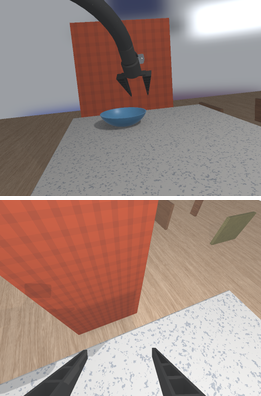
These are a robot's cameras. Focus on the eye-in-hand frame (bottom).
Of the surface at (144, 331) and the surface at (217, 238), is the latter farther from the camera? Yes or no? Yes.
Of the surface at (172, 339) and the surface at (84, 225), is the latter farther from the camera? Yes or no? Yes.
Of the surface at (11, 259) and the surface at (171, 232), is the latter farther from the camera? Yes or no? Yes.
what depth is the surface at (113, 230) at Around 401 mm.
How far is the surface at (113, 230) to the surface at (84, 225)? Around 98 mm.
